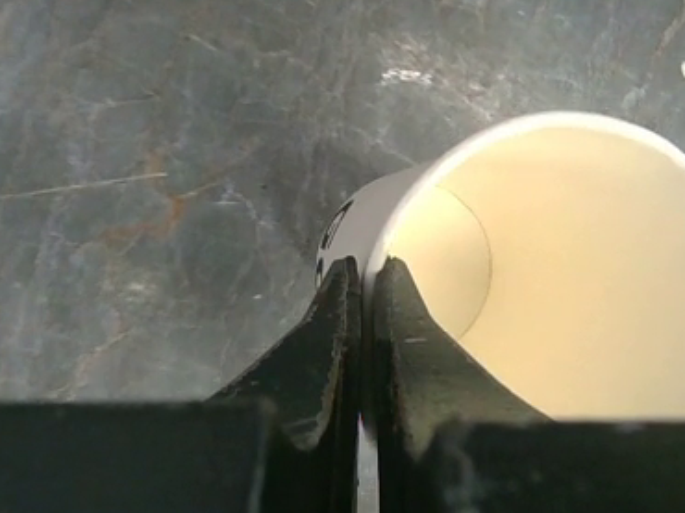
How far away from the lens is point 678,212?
16.1 centimetres

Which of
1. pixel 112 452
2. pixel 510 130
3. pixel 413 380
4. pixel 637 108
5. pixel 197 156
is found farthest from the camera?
pixel 637 108

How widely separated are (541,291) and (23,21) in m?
0.194

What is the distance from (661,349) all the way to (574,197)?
0.140ft

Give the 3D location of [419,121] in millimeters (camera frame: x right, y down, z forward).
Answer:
(30, -52, 276)

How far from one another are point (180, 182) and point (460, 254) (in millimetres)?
105

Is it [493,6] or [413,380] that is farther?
[493,6]

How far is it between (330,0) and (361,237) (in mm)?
140

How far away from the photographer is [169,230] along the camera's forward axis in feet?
0.883

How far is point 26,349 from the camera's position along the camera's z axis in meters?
0.270

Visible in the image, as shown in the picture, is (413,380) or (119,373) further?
(119,373)

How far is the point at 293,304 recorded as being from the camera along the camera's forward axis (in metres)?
0.283

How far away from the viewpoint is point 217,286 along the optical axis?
276 millimetres

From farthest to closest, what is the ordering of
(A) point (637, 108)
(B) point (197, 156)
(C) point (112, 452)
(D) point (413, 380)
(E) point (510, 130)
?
(A) point (637, 108) → (B) point (197, 156) → (E) point (510, 130) → (D) point (413, 380) → (C) point (112, 452)

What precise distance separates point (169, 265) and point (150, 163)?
38mm

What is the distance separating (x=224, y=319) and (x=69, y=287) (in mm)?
57

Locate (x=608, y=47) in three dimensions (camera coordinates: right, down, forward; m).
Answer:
(0.108, -0.085, 0.283)

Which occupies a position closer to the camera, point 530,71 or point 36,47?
point 36,47

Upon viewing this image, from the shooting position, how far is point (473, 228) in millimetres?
238

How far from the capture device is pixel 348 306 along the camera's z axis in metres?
0.117

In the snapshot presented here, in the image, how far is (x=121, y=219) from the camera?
26.6 centimetres

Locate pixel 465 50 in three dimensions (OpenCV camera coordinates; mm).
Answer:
(48, -80, 273)

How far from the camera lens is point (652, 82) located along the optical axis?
28.9cm
